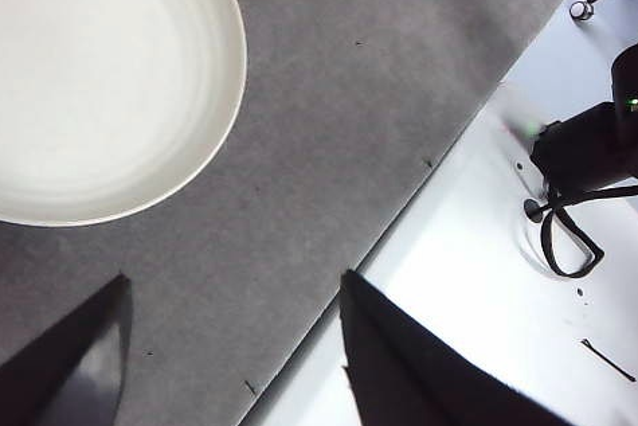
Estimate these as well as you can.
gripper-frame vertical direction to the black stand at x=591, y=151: down
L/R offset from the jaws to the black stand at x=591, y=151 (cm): right 27.0
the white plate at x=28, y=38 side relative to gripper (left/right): left
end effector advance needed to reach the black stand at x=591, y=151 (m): 0.334
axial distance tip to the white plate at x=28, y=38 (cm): 23.1
